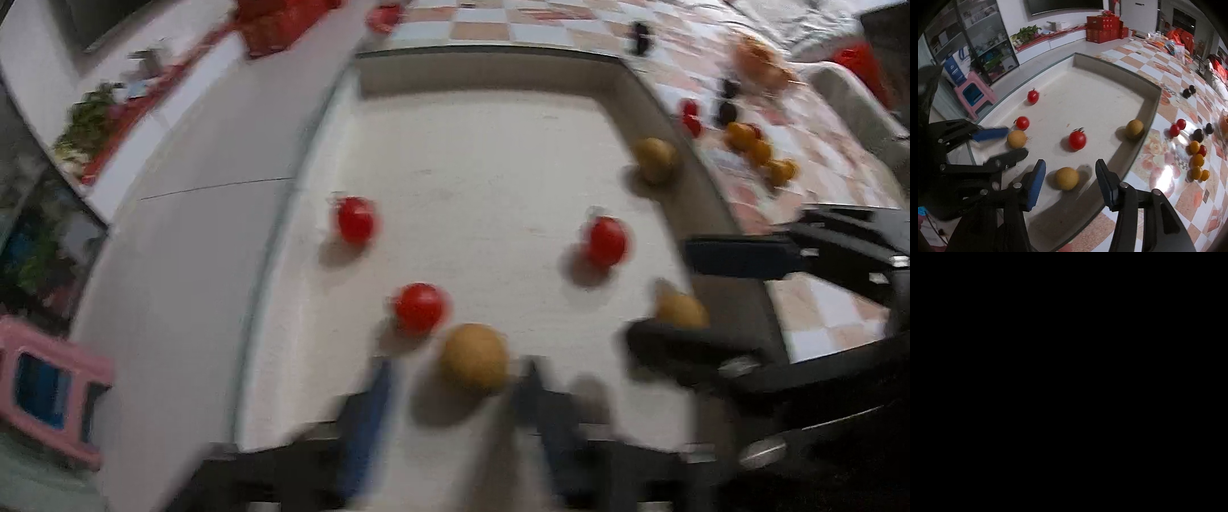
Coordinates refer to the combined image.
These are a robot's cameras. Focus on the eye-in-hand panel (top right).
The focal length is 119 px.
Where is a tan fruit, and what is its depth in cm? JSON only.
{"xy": [1067, 178], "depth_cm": 11.0}
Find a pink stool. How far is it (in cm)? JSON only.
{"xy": [974, 95], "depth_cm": 98.5}
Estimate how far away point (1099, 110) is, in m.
0.18
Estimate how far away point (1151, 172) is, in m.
0.13
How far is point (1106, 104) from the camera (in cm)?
18.5
